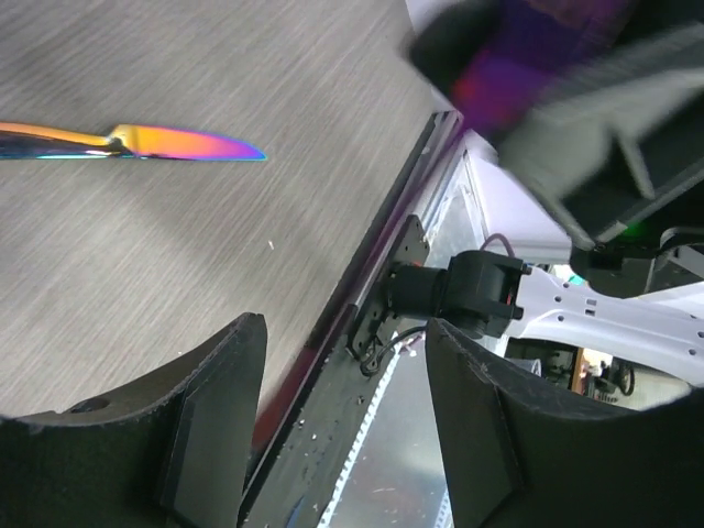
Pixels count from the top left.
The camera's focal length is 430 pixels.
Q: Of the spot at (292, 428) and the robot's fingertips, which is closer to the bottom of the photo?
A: The spot at (292, 428).
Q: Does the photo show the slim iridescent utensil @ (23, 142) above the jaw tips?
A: Yep.
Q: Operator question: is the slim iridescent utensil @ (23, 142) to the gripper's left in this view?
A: Yep.
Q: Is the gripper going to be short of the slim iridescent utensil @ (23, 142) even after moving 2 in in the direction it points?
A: Yep.
